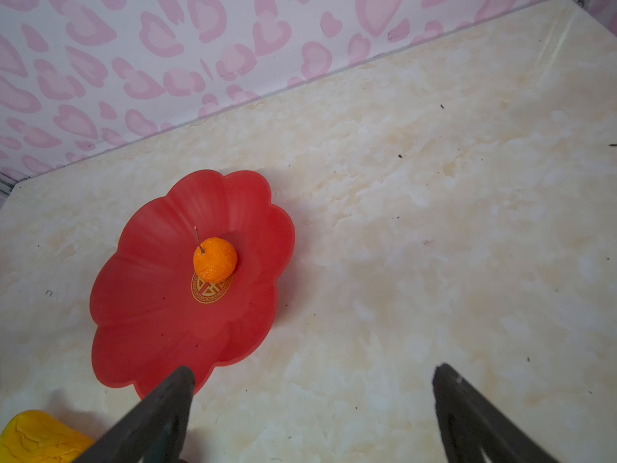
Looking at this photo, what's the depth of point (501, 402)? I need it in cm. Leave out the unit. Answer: 20.5
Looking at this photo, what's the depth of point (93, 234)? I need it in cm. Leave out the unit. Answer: 44.3
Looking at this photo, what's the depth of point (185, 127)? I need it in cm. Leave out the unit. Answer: 51.0
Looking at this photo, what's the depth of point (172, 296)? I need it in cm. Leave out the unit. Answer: 33.6
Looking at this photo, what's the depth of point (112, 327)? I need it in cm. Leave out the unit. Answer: 29.3
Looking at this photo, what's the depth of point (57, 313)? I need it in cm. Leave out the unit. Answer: 38.5
